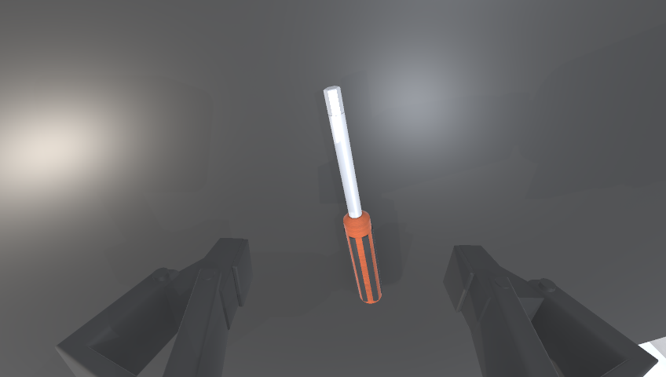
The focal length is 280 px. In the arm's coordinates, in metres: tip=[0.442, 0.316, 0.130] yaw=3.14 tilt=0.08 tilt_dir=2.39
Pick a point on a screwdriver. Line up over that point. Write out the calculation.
Screwdriver: pixel (356, 217)
Spot straight below the gripper: (342, 208)
Error right in the image ≈ 0.005 m
Error up in the image ≈ 0.002 m
Image right, in the arm's axes = (cos(yaw), sin(yaw)) = (cos(3.14), sin(3.14)) = (-1.000, 0.002)
Image up, in the arm's axes = (-sin(yaw), cos(yaw)) = (-0.002, -1.000)
Move = error right * image right + error up * image up = 0.005 * (-1.000, 0.002) + 0.002 * (-0.002, -1.000) = (-0.005, -0.002) m
Goal = tip + move = (0.442, 0.316) + (-0.005, -0.002) = (0.437, 0.314) m
Distance to move = sqrt((-0.005)^2 + (-0.002)^2) = 0.005 m
Lined up before moving (within 0.02 m)? 0.005 < 0.02, so yes
